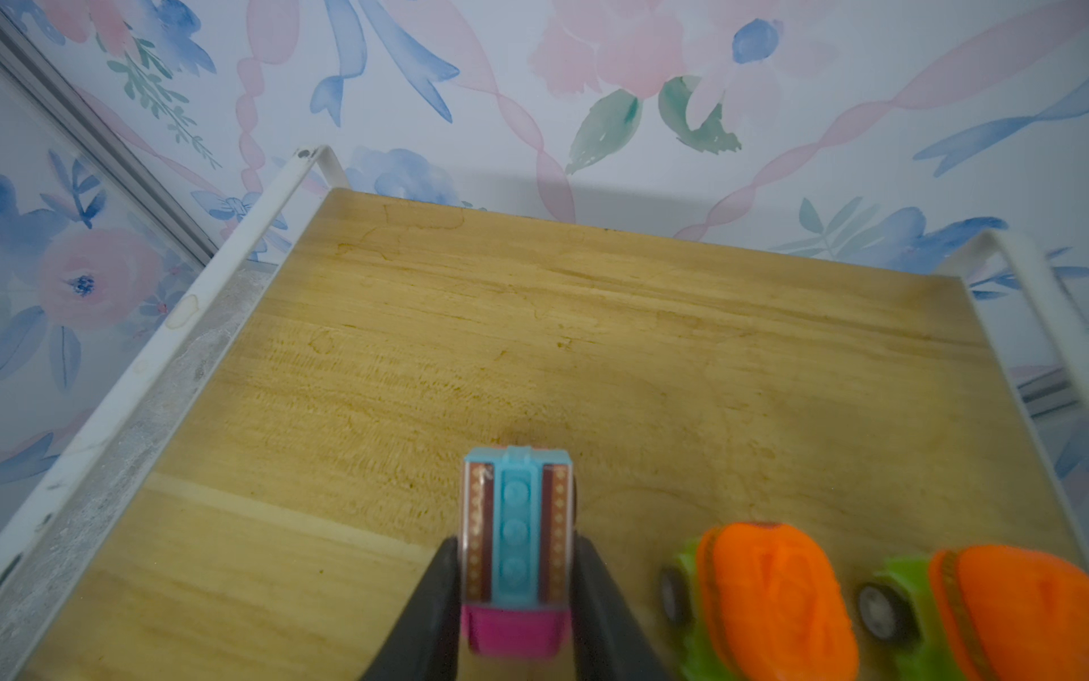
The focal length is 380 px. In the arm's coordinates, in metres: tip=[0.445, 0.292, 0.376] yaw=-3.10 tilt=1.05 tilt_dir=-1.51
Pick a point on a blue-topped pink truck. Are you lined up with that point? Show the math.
Blue-topped pink truck: at (518, 507)
Spot straight below the gripper: (510, 557)
Error right in the picture ≈ 0.002 m
Error up in the picture ≈ 0.007 m
Picture right, in the arm's axes = (cos(yaw), sin(yaw)) = (cos(-3.10), sin(-3.10)) = (-0.999, -0.042)
Picture up, in the arm's axes = (-sin(yaw), cos(yaw)) = (0.042, -0.999)
Move = error right × picture right + error up × picture up = 0.002 × (-0.999, -0.042) + 0.007 × (0.042, -0.999) = (-0.002, -0.007) m
Goal = tip + move = (0.445, 0.292) + (-0.002, -0.007) = (0.443, 0.285) m
Length of the move = √((-0.002)² + (-0.007)²) = 0.007 m
Lined up (within 0.02 m)? 0.007 < 0.02, so yes
